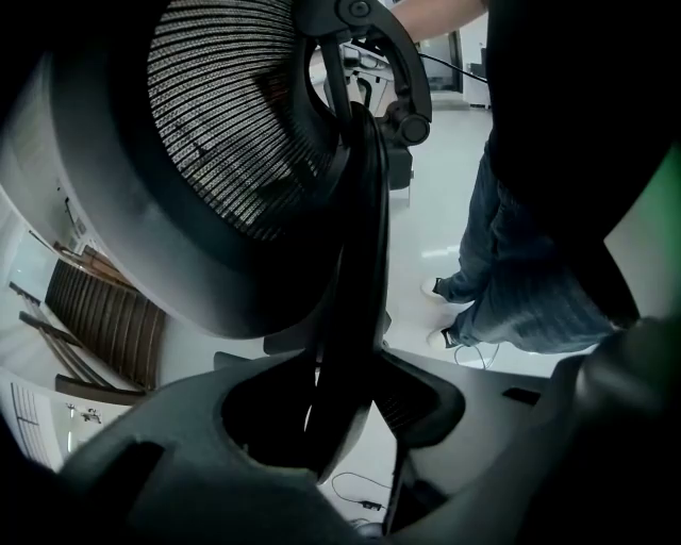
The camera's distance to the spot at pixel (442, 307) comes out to 910 millimetres.
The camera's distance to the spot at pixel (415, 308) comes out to 960 millimetres.
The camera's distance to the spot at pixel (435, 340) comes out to 795 millimetres.
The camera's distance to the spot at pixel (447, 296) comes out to 817 millimetres.
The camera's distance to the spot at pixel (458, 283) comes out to 676 millimetres.
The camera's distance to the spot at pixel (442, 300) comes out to 918 millimetres.
